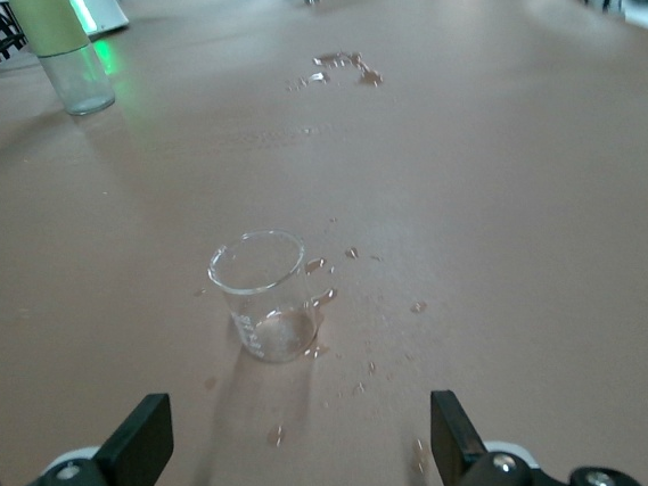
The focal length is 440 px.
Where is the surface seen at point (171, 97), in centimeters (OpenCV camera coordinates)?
(-22.3, -21.4, 64.3)

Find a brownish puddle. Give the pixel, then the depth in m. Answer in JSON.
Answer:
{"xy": [371, 77], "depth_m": 0.580}

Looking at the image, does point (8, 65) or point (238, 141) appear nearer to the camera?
point (238, 141)

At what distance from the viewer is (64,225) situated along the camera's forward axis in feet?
1.336

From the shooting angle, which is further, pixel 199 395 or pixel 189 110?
pixel 189 110

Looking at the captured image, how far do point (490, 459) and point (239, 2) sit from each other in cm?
128.7

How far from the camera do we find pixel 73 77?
612 millimetres

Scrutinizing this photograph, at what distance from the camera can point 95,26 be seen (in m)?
1.048

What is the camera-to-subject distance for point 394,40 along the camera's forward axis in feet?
2.270

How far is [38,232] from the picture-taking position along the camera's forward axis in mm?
406

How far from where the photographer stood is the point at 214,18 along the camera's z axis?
104.5 centimetres

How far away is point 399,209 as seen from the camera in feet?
1.133

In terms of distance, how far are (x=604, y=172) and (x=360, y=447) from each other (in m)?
0.287

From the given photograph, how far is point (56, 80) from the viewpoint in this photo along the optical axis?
2.011 ft

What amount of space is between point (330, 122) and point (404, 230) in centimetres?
21.5

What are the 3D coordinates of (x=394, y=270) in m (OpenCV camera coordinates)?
(0.047, 0.018, 0.296)

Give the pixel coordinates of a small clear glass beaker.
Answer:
[262, 296]

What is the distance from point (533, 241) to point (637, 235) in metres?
0.065

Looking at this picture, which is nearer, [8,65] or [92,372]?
[92,372]

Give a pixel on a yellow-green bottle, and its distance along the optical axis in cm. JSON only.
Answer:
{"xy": [50, 23], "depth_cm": 56.4}
